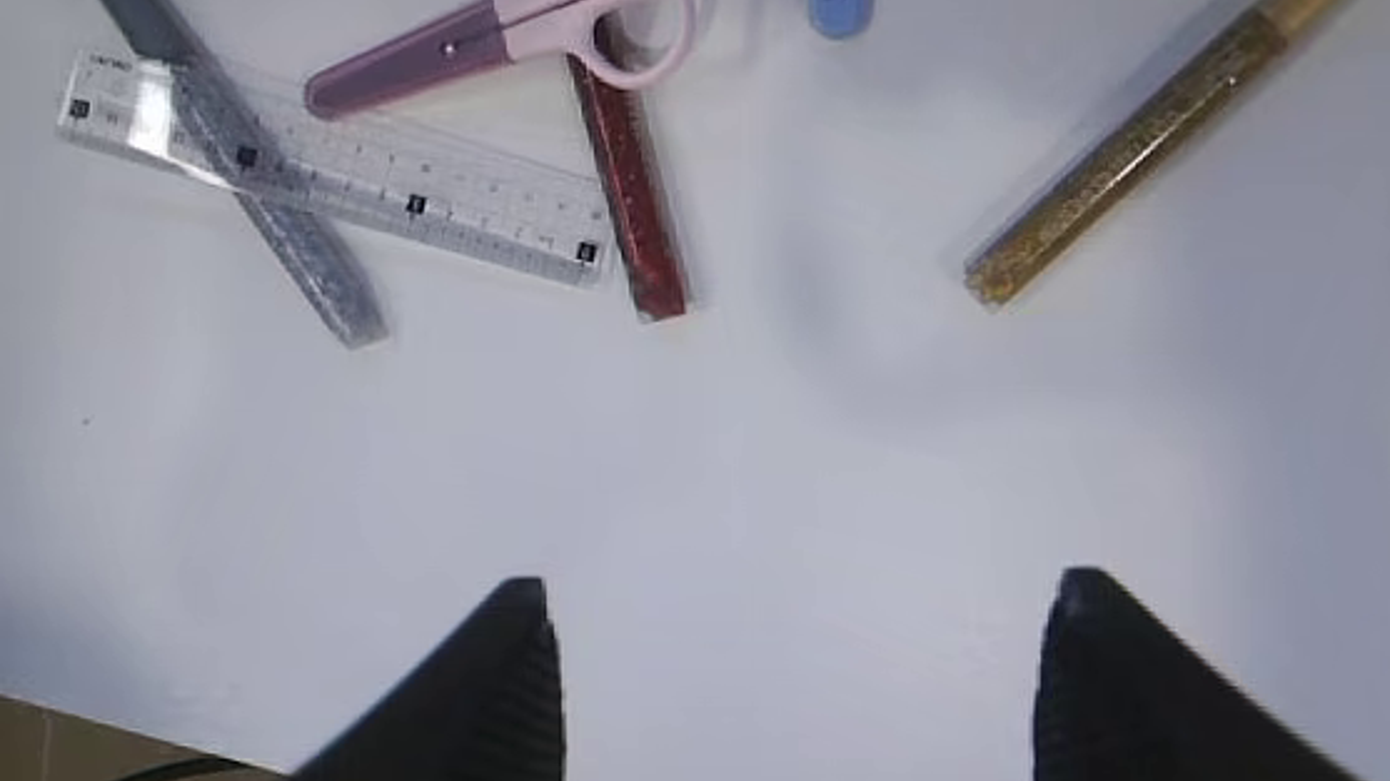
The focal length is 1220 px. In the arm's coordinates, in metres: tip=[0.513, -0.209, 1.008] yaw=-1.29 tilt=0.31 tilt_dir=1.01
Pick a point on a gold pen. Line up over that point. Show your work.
Gold pen: at (1256, 38)
Where the gripper would land: (944, 289)
Gap right in the picture ≈ 0.075 m
Gap up in the picture ≈ 0.065 m
Picture right, in the arm's axes = (cos(yaw), sin(yaw)) = (cos(-1.29), sin(-1.29)) = (0.277, -0.961)
Picture up, in the arm's axes = (-sin(yaw), cos(yaw)) = (0.961, 0.277)
Move = gap right × picture right + gap up × picture up = 0.075 × (0.277, -0.961) + 0.065 × (0.961, 0.277) = (0.083, -0.054) m
New position = tip + move = (0.513, -0.209) + (0.083, -0.054) = (0.596, -0.263) m
Length of the move = √(0.083² + (-0.054)²) = 0.099 m
Lined up to begin with (within 0.02 m)? 0.099 ≥ 0.02, so no
